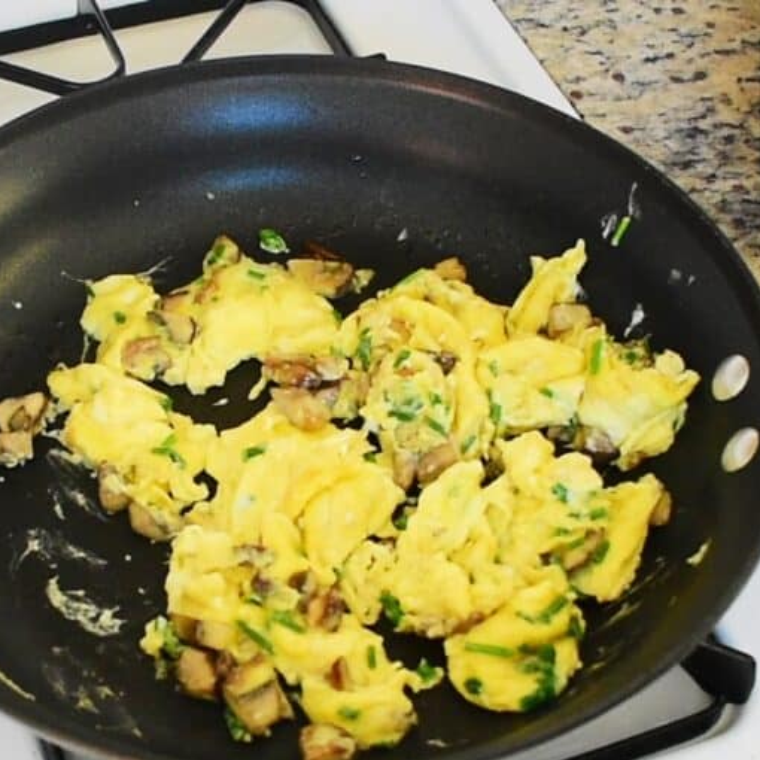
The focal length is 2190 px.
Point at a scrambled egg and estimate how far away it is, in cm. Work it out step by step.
Position in the image: (374, 488)
Edges: (2, 426), (666, 505)
Size in the image = √((666 - 2)² + (505 - 426)²) = 669 px
True size ≈ 21.1 cm
Distance = focal length · true size / size in the image = 2190 · 21.1 / 669 = 69.1 cm
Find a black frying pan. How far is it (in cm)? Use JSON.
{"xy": [167, 203], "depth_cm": 76.6}
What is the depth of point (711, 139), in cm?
80.3
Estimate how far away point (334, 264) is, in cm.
74.6
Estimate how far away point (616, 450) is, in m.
0.698
